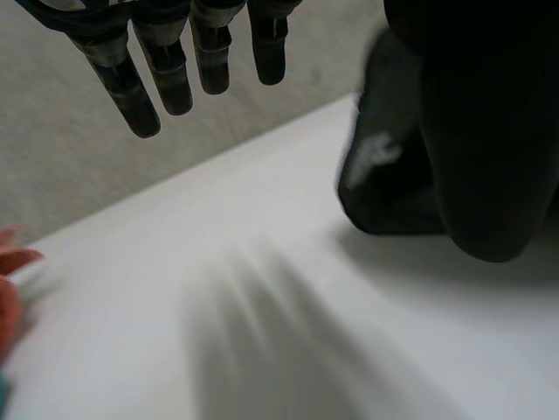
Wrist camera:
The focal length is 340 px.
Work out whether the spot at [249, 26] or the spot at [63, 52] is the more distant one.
spot at [249, 26]

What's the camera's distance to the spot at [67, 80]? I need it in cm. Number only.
59.6

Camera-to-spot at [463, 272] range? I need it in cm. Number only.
23.3

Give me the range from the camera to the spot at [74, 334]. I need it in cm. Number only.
30.9

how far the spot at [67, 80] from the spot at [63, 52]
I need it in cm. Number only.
4.5

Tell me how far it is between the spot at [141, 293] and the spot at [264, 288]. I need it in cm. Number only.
13.3

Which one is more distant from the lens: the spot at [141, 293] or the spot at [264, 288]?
spot at [141, 293]

